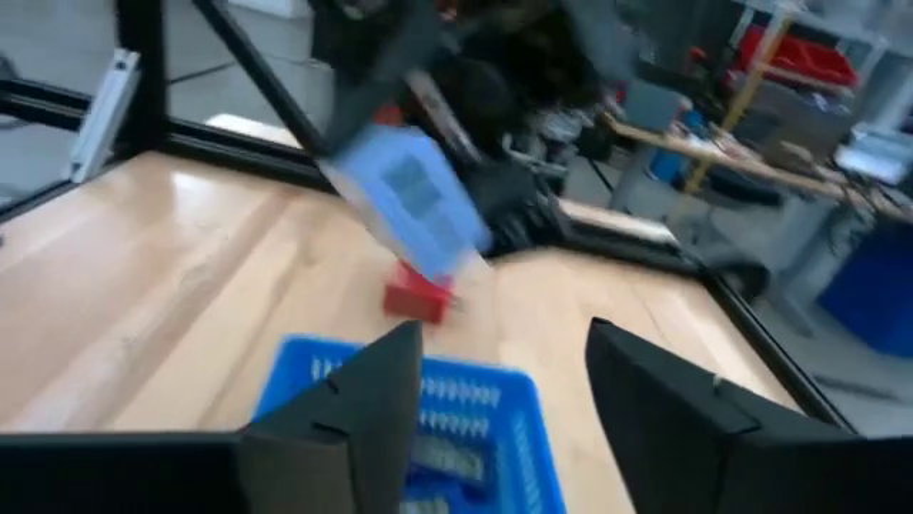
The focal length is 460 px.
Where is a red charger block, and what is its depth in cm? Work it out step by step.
Location: (417, 299)
Edge pixels: (386, 284), (446, 305)
Span in the image = sqrt((446 - 386)**2 + (305 - 284)**2) = 64 px
True span ~ 5.3 cm
Distance = focal length * true span / span in the image = 460 * 5.3 / 64 = 38.1 cm
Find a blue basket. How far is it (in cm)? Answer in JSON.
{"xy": [480, 399], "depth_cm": 28.7}
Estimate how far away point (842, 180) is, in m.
2.21
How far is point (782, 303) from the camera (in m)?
2.58
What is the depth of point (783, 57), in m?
3.72
